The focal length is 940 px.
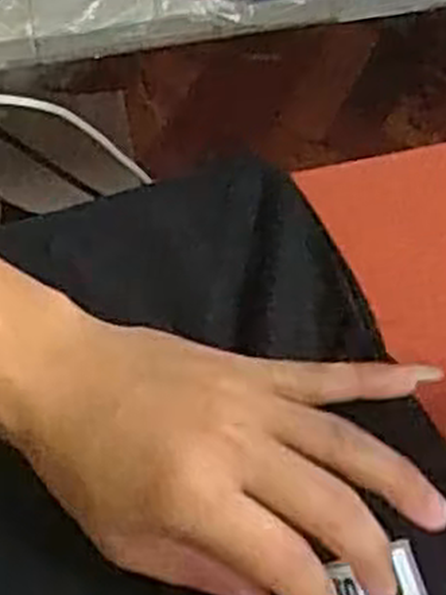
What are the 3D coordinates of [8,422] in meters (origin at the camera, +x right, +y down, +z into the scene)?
(-0.080, 0.046, 0.356)

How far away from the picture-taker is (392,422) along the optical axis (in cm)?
39.3

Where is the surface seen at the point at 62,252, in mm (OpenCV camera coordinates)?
(-73, -20, 425)

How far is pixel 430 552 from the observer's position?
15.52 inches

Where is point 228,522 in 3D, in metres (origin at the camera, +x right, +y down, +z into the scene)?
(0.001, 0.076, 0.340)

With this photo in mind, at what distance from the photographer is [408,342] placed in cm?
42.3

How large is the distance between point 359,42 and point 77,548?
1148mm

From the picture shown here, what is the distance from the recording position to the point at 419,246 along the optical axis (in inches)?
17.20

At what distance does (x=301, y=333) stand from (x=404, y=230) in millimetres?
71

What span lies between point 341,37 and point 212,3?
837 millimetres

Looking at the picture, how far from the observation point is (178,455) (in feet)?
1.122

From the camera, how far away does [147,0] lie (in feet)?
2.008

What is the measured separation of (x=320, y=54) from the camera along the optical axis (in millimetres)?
1424

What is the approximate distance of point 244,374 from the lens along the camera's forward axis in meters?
0.374

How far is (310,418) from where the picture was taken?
366 mm

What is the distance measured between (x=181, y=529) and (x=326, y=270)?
0.449 ft

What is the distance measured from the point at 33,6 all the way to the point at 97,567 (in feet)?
1.215
